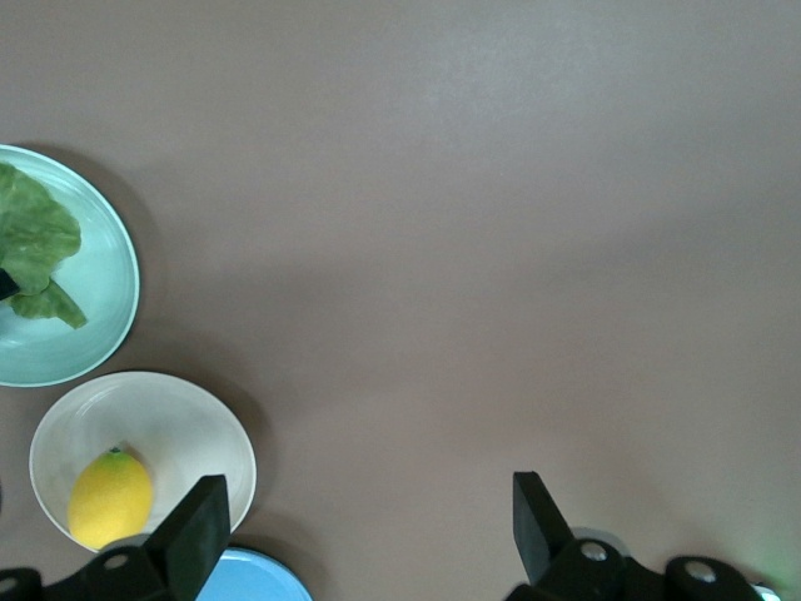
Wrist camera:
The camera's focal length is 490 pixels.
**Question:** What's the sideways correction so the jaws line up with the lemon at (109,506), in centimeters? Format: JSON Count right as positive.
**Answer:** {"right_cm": -23.3}

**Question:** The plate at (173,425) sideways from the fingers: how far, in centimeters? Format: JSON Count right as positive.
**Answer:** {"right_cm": -19.9}

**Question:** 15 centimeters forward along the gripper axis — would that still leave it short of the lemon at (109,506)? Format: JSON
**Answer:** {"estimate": true}

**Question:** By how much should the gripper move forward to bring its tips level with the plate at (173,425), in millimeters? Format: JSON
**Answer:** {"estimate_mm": 274}

